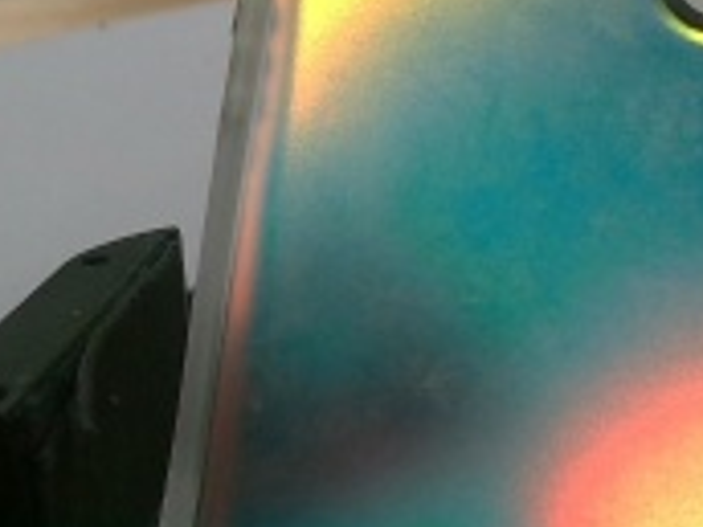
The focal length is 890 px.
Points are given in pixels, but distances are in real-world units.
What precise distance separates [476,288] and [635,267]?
0.016 m

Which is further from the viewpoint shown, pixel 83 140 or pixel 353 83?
pixel 83 140

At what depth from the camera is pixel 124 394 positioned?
81 millimetres

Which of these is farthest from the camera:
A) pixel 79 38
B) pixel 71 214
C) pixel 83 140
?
pixel 79 38

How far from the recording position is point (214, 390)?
0.282 feet

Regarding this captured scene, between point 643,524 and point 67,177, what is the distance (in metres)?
0.253

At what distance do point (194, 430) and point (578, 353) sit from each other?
37 millimetres

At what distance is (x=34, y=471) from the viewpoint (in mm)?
68

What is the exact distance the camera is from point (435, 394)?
0.273 ft

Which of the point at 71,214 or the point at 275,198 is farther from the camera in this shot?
the point at 71,214

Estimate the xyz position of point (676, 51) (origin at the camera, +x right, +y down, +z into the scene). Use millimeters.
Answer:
(34, -22, 91)

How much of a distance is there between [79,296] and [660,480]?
5.6 cm

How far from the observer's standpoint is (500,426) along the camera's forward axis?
0.268 ft

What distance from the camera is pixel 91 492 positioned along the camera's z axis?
7.5 cm

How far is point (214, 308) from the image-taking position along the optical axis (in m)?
0.089

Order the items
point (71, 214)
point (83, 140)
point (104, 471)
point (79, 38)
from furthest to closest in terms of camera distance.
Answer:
point (79, 38) > point (83, 140) > point (71, 214) > point (104, 471)

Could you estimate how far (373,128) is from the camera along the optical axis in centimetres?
9.2

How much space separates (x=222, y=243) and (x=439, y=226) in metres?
0.022

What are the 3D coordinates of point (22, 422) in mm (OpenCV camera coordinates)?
(-24, 12, 67)

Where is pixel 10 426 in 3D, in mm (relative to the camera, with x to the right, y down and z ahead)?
(-24, 12, 66)

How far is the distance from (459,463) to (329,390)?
0.046 ft

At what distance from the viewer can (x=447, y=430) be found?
0.269 feet

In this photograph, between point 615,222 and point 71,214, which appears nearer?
point 615,222
